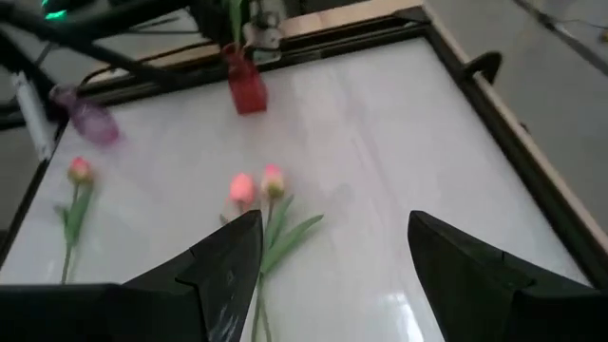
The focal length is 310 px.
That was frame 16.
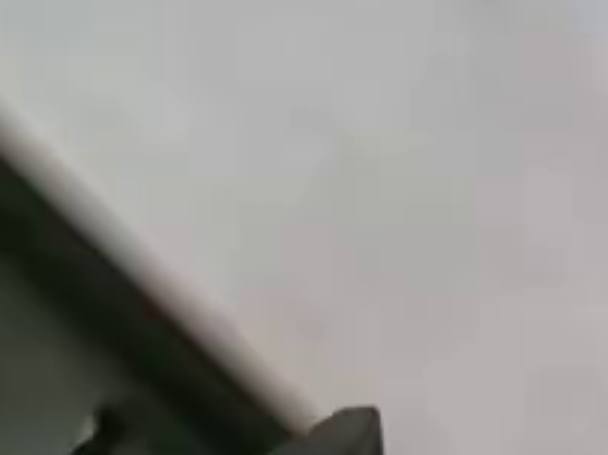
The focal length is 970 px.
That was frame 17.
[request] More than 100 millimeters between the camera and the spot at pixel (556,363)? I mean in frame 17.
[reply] Yes.
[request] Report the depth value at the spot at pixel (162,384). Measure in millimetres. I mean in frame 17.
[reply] 178 millimeters.
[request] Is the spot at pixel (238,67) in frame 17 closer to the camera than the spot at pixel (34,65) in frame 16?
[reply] Yes.
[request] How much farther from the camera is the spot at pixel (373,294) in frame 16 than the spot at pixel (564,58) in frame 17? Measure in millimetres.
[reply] 186 millimeters.
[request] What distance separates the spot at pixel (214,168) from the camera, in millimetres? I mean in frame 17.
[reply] 169 millimeters.
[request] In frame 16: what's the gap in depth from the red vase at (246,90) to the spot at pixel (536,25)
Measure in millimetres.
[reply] 1484 millimeters.
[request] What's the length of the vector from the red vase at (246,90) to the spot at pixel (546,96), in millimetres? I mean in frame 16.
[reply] 1801 millimeters.
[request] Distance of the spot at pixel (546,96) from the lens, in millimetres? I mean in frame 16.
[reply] 1633 millimeters.
